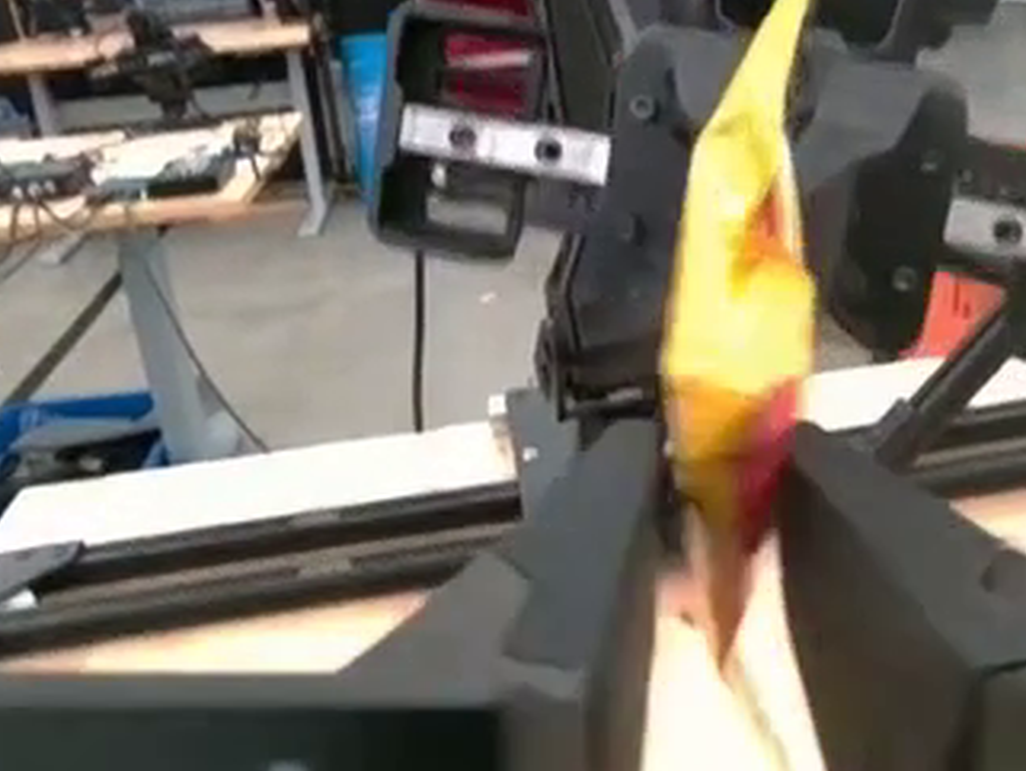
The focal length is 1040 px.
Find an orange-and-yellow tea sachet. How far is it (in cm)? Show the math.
Pixel: (736, 286)
Endpoints: (677, 252), (807, 270)
Apparent span = √((807 − 677)² + (270 − 252)²) = 131 px
Actual span ≈ 1.2 cm
Depth = focal length × actual span ÷ apparent span = 1040 × 1.2 ÷ 131 = 9.5 cm
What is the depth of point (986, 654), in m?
0.060
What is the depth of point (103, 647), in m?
0.542
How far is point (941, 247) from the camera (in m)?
0.214
